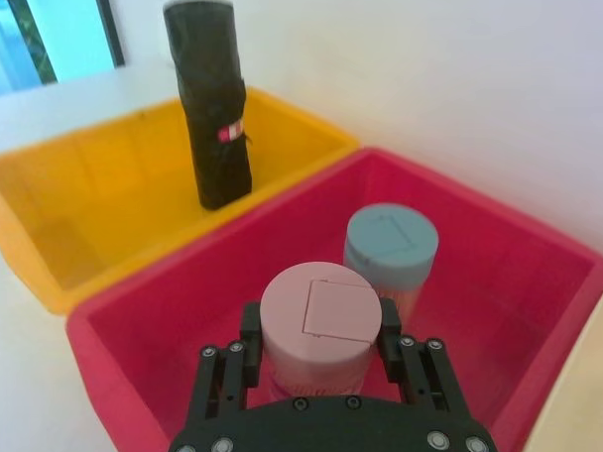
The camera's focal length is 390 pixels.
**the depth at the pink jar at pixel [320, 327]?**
approximately 15.3 cm

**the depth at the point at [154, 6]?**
approximately 56.1 cm

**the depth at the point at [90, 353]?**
approximately 17.9 cm

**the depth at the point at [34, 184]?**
approximately 32.5 cm

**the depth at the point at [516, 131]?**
approximately 27.0 cm

